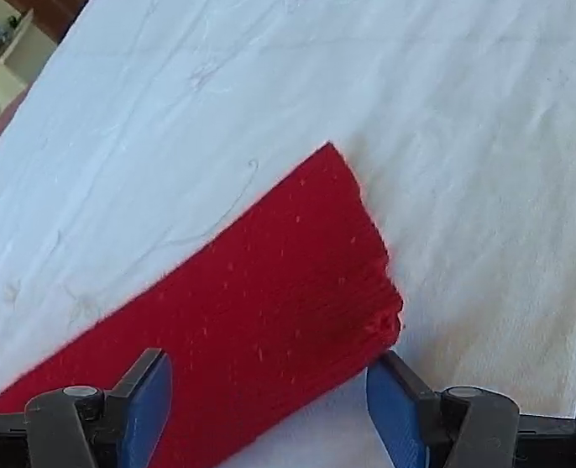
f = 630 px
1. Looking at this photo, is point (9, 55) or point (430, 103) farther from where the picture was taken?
point (9, 55)
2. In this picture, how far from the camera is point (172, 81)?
about 0.318 metres
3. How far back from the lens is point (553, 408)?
about 0.118 metres
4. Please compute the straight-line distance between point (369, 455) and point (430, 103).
about 0.106 metres
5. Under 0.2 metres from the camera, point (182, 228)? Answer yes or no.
no
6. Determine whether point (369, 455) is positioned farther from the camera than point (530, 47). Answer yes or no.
no
